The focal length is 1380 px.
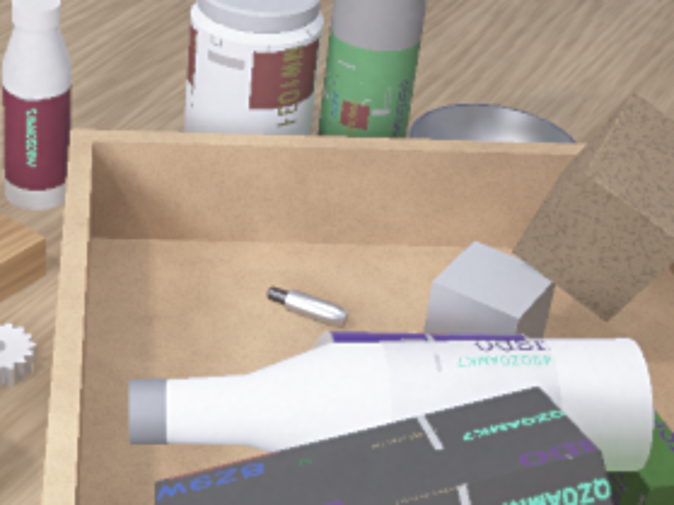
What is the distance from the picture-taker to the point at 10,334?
2.521ft

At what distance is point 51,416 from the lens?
628mm

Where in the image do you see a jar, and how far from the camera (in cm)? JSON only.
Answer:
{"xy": [254, 51], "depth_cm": 86.3}

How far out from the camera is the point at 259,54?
864mm

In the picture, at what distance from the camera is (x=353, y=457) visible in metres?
0.585

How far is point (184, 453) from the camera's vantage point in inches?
28.47

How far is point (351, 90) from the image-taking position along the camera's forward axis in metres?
0.904

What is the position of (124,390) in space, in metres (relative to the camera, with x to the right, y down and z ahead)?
(-0.117, 0.076, 0.758)

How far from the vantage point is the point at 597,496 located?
21.17 inches

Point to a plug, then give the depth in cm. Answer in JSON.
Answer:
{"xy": [310, 305], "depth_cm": 82.2}

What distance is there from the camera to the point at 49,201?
89.7 centimetres
